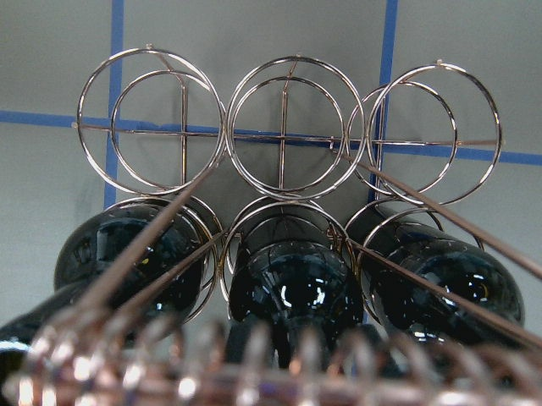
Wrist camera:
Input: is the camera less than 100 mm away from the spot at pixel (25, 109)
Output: No.
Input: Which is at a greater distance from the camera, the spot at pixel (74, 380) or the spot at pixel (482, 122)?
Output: spot at pixel (482, 122)
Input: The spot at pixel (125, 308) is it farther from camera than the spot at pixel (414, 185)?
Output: No.
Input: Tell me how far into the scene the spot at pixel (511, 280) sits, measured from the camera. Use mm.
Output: 196
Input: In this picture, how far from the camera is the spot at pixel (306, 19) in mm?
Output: 342
